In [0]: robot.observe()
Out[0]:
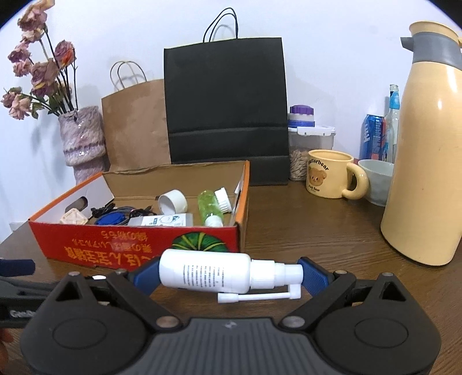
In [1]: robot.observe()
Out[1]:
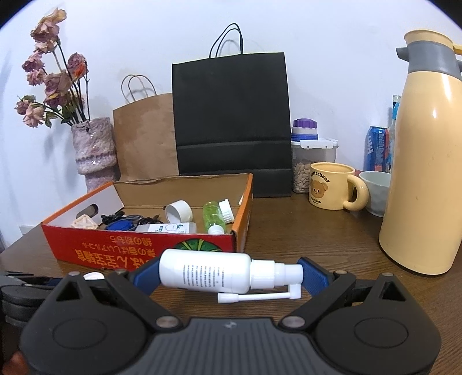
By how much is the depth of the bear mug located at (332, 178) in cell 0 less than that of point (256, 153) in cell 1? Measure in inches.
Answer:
3.3 inches
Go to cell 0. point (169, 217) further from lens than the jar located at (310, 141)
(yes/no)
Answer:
No
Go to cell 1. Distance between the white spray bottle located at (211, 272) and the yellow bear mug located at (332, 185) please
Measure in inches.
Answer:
13.1 inches
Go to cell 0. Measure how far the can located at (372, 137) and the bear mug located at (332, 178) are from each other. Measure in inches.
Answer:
9.9 inches
